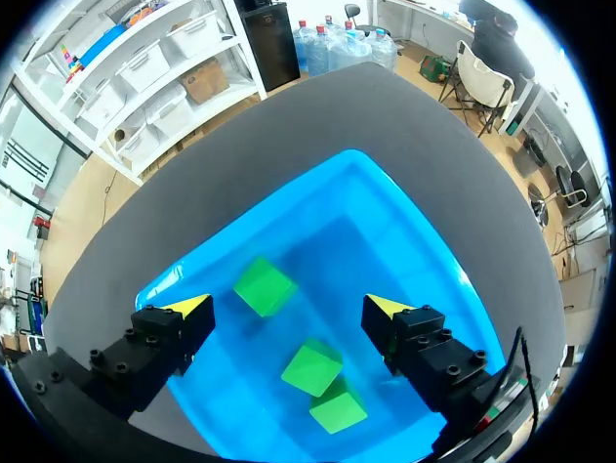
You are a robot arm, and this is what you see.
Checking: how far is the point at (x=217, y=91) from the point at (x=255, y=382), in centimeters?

About 152.2cm

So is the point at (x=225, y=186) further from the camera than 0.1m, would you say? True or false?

True

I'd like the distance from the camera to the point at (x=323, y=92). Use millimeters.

About 230mm

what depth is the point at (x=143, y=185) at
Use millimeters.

About 216mm

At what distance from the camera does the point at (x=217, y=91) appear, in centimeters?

About 105.7cm

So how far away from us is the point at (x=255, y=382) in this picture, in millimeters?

About 133mm

